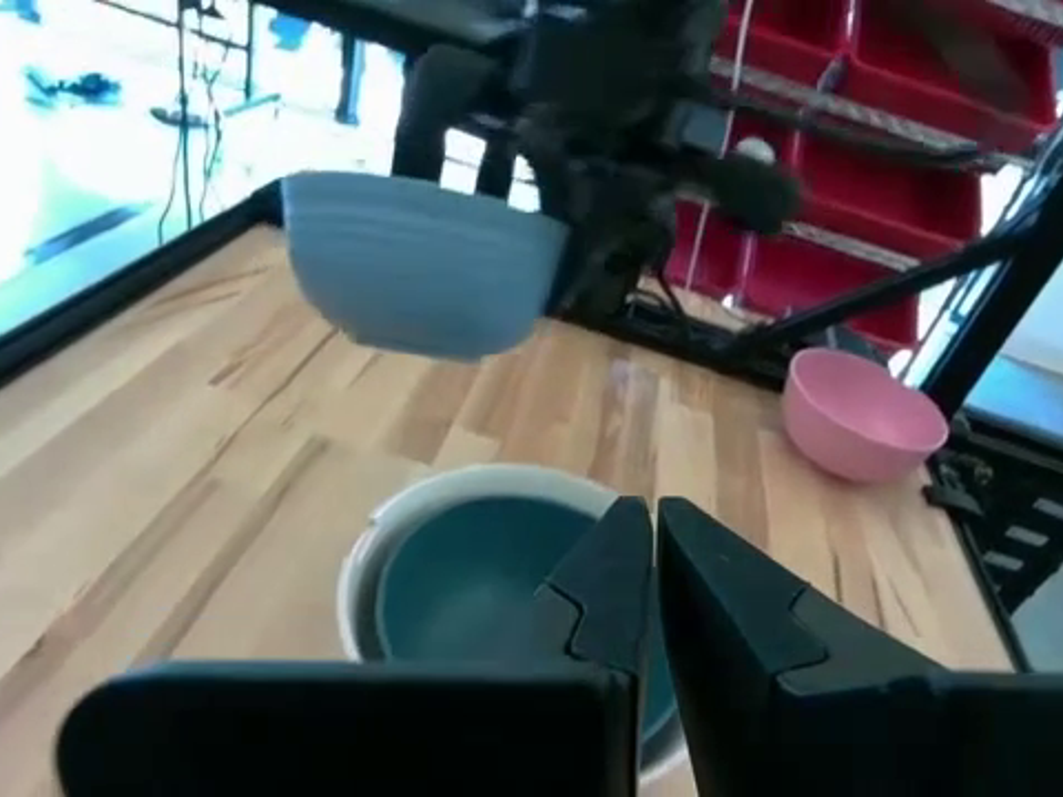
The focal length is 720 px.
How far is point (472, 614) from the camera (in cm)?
36.1
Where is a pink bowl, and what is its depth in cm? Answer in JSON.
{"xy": [858, 399], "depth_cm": 70.3}
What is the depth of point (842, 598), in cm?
53.4
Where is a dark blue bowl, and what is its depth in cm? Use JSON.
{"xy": [468, 567], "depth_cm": 37.2}
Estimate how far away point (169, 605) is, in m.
0.374
